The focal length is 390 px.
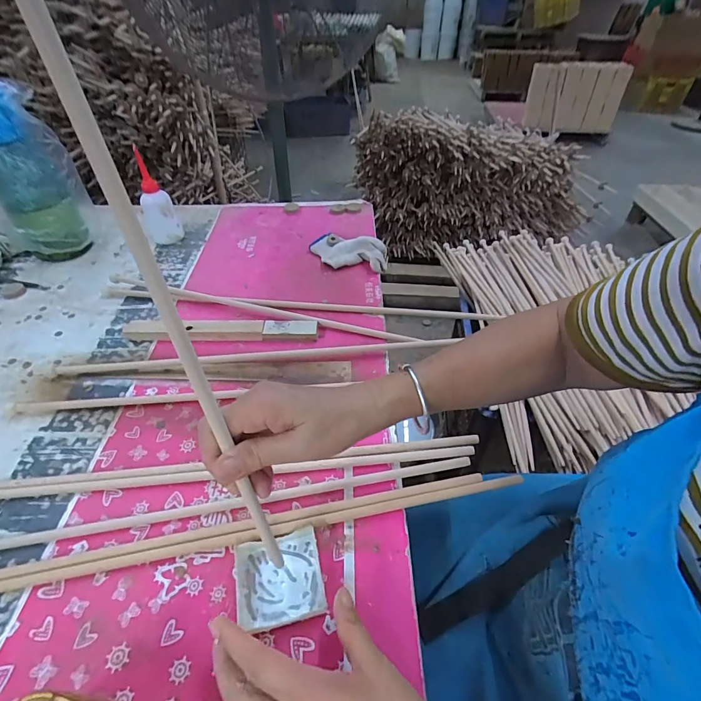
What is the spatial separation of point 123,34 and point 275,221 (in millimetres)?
807

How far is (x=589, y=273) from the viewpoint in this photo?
104.7 cm

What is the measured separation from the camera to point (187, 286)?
70.1 centimetres

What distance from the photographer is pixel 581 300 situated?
325 mm

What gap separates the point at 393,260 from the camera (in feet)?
5.62

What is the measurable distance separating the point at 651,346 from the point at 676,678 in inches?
7.44

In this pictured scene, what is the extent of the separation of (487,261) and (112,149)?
1.20m

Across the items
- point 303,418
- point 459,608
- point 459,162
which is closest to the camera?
point 303,418

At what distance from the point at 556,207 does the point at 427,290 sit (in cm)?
59.9

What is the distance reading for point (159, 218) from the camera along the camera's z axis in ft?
2.47

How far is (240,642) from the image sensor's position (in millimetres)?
266

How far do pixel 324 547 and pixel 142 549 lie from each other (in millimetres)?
176

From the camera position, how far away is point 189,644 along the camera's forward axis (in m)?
0.33

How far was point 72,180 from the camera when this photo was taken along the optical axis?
2.325 feet

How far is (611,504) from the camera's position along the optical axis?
24.1cm

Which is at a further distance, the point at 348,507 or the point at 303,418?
the point at 348,507

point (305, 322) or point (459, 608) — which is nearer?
point (459, 608)

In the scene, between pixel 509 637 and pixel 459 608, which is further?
pixel 459 608

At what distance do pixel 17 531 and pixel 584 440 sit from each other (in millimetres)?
803

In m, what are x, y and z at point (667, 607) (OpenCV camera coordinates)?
(0.139, 0.112, 0.169)

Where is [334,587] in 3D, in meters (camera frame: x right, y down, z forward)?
(-0.015, 0.216, 0.352)

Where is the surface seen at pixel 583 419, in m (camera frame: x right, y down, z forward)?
(0.411, 0.122, 0.682)

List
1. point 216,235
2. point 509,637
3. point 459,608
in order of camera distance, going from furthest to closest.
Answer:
point 216,235
point 459,608
point 509,637
